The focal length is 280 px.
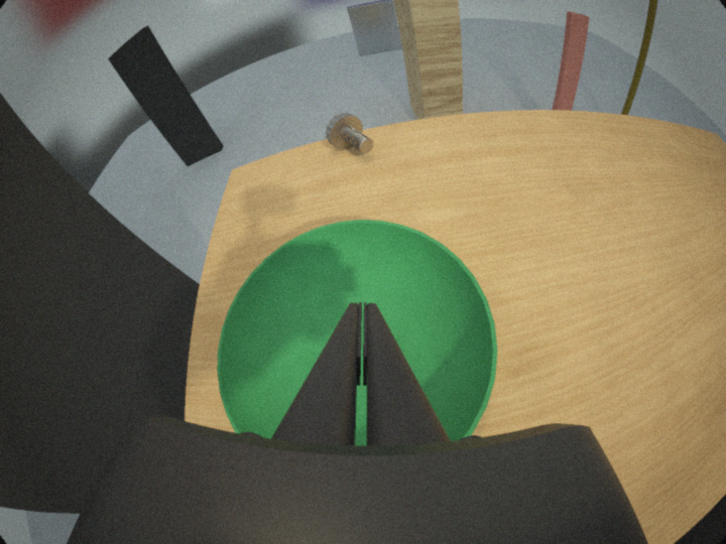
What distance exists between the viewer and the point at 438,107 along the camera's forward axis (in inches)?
45.75

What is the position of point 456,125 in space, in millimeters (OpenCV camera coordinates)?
(124, -195, 321)

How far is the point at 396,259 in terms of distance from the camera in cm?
21.7

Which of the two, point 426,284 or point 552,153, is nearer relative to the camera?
point 426,284

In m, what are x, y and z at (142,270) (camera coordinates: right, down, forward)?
(-0.500, -0.003, 0.496)

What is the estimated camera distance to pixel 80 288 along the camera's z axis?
0.32 m

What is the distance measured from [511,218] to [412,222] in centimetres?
9.7

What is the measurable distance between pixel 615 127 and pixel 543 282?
356 mm

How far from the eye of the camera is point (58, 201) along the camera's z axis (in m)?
0.28

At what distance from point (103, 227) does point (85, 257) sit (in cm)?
8.1

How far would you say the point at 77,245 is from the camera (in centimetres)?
32.3

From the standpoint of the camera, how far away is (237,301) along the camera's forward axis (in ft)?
0.67

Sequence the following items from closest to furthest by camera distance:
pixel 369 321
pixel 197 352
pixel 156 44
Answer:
pixel 369 321
pixel 197 352
pixel 156 44

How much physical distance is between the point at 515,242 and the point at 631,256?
137mm

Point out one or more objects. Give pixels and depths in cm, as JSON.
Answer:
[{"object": "bolt", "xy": [346, 132], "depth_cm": 30.5}, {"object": "bowl", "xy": [316, 298], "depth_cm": 23.2}]

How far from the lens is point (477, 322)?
16.8 centimetres

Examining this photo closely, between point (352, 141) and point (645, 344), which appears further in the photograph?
point (352, 141)

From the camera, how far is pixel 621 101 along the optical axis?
4.216 feet
